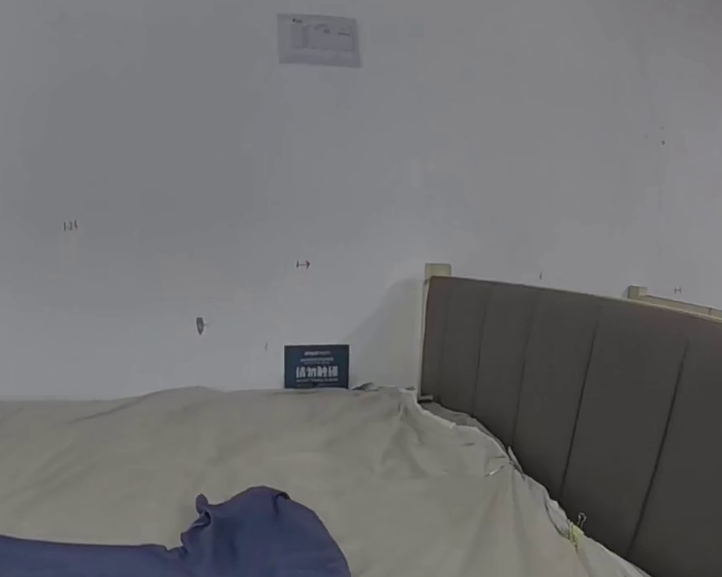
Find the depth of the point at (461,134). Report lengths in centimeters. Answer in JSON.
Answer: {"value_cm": 132.1}
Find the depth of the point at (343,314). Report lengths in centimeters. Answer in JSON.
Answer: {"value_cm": 124.7}
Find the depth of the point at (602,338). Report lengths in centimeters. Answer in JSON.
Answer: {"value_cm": 56.6}
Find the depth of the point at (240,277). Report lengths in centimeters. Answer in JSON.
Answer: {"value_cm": 116.8}
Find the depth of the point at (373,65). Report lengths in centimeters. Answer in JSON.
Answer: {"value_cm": 124.2}
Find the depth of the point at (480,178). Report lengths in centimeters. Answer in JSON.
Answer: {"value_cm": 134.2}
